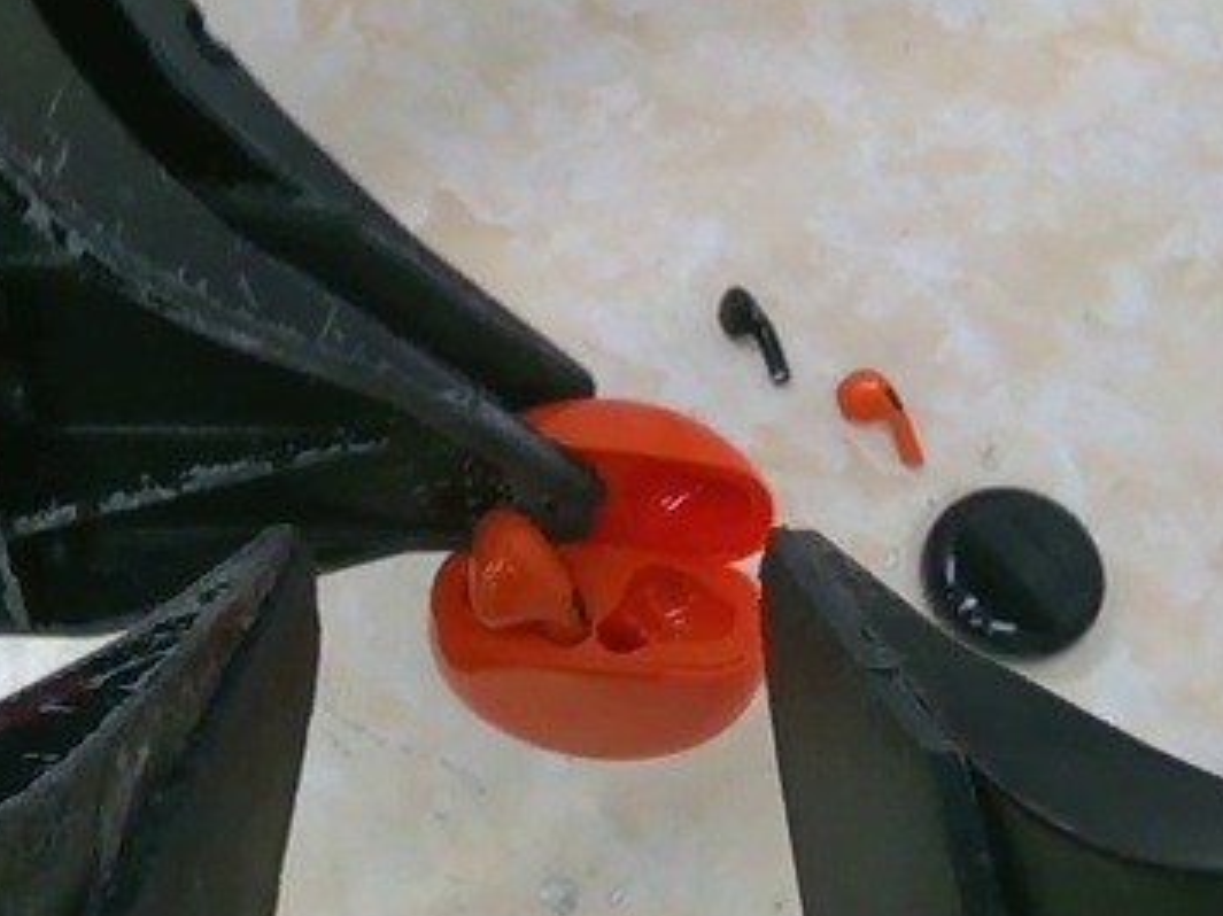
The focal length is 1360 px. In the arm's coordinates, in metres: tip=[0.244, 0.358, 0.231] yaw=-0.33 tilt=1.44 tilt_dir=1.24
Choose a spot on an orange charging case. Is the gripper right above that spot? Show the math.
Orange charging case: pixel (608, 642)
Going straight down, the gripper lands at: (540, 697)
Gap right in the picture ≈ 0.009 m
Gap up in the picture ≈ 0.007 m
Picture right, in the arm's axes = (cos(yaw), sin(yaw)) = (cos(-0.33), sin(-0.33)) = (0.946, -0.324)
Picture up, in the arm's axes = (-sin(yaw), cos(yaw)) = (0.324, 0.946)
Move = gap right * picture right + gap up * picture up = 0.009 * (0.946, -0.324) + 0.007 * (0.324, 0.946) = (0.011, 0.004) m
New position = tip + move = (0.244, 0.358) + (0.011, 0.004) = (0.255, 0.362) m
Length of the move = sqrt(0.011^2 + 0.004^2) = 0.012 m
Lined up (within 0.02 m)? 0.012 < 0.02, so yes
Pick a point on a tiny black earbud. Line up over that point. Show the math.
Tiny black earbud: pixel (738, 311)
Going straight down, the gripper lands at: (540, 697)
Gap right in the picture ≈ 0.059 m
Gap up in the picture ≈ 0.176 m
Picture right, in the arm's axes = (cos(yaw), sin(yaw)) = (cos(-0.33), sin(-0.33)) = (0.946, -0.324)
Picture up, in the arm's axes = (-sin(yaw), cos(yaw)) = (0.324, 0.946)
Move = gap right * picture right + gap up * picture up = 0.059 * (0.946, -0.324) + 0.176 * (0.324, 0.946) = (0.113, 0.147) m
New position = tip + move = (0.244, 0.358) + (0.113, 0.147) = (0.357, 0.505) m
Length of the move = sqrt(0.113^2 + 0.147^2) = 0.185 m
Lined up before moving (within 0.02 m)? 0.185 >= 0.02, so no
